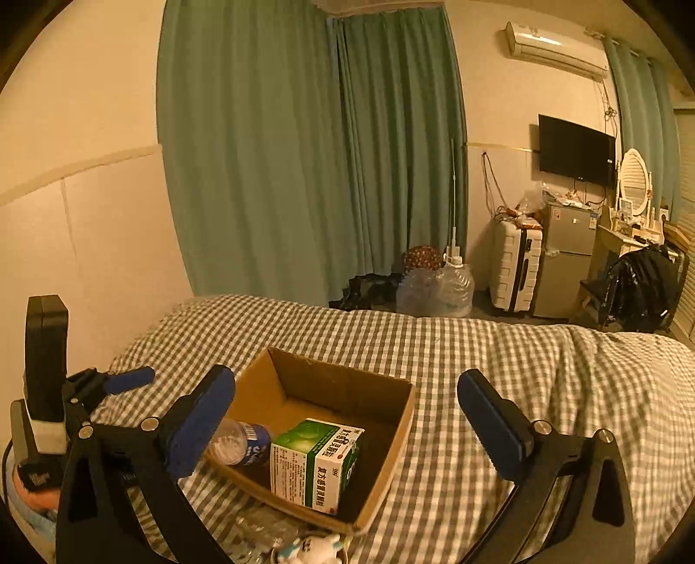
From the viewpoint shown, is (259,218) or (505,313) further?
(505,313)

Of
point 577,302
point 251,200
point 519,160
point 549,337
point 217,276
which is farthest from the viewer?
point 519,160

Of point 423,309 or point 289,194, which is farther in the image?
point 423,309

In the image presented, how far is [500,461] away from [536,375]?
379 mm

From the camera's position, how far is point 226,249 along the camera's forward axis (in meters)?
0.98

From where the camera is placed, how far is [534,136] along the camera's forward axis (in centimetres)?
136.0

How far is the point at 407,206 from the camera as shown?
6.891 ft

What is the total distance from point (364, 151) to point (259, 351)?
6.346 ft

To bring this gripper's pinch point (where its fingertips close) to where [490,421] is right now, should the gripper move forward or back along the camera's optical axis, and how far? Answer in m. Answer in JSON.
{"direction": "back", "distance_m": 0.053}

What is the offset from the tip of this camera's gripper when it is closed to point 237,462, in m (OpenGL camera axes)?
(-0.129, -0.161, -0.116)

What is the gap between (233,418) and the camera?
1.021 feet

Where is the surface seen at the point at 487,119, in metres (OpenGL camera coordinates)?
(1.032, 1.278, -1.477)

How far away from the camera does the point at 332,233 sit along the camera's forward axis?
6.026 ft

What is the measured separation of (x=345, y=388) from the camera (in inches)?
13.80

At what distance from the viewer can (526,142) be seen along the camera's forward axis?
1.42m

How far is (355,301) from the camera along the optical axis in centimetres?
199.4

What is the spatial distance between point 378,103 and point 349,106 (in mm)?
234

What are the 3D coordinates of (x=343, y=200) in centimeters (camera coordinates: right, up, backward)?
(-3.5, 71.8, -201.6)

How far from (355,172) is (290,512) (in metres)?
2.16

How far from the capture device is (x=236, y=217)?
101.7 centimetres

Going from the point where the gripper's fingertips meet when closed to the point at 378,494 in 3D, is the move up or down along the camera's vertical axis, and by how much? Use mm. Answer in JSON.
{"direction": "down", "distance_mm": 162}

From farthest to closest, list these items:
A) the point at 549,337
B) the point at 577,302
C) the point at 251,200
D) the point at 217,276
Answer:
the point at 577,302, the point at 251,200, the point at 217,276, the point at 549,337

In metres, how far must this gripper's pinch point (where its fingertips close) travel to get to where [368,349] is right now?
0.37

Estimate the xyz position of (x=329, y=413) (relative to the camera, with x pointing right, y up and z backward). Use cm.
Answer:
(-2.9, -18.9, -38.9)

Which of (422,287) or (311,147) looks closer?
(311,147)

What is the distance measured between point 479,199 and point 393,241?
827 mm

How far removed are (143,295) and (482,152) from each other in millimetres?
2141
